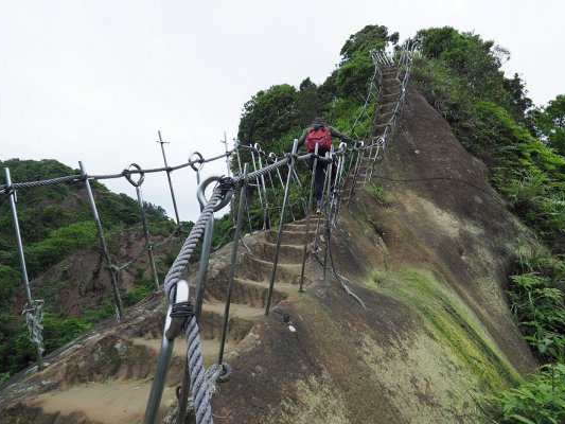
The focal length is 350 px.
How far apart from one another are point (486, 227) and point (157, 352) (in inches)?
271

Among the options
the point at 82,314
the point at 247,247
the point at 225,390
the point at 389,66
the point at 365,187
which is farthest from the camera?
the point at 82,314

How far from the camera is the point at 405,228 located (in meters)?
6.59

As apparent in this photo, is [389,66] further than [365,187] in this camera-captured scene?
Yes

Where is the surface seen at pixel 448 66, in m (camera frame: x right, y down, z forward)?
(6.37, -5.58, 13.66)

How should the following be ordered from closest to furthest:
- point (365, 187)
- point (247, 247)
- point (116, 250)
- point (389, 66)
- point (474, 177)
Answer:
point (247, 247) → point (365, 187) → point (474, 177) → point (389, 66) → point (116, 250)

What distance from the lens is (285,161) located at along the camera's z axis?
289 centimetres

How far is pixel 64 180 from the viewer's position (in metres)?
2.69

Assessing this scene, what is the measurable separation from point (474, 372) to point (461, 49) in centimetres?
1479

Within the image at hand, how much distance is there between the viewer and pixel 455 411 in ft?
9.34

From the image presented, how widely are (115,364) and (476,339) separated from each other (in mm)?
4009

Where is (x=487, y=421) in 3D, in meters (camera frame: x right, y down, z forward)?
(1.68, 1.72, 2.93)

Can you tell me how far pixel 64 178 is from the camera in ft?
8.69

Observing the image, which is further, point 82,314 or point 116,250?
point 116,250

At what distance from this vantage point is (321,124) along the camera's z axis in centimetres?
547

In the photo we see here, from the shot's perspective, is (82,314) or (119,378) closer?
(119,378)

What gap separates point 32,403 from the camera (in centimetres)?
241

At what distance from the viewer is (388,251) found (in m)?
5.98

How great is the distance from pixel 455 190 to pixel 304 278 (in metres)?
5.68

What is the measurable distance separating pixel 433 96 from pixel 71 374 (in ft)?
38.4

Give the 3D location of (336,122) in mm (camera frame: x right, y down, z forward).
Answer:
(1965, -3259, 12918)

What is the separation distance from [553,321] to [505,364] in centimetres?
211

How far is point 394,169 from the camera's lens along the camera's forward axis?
8.43 m
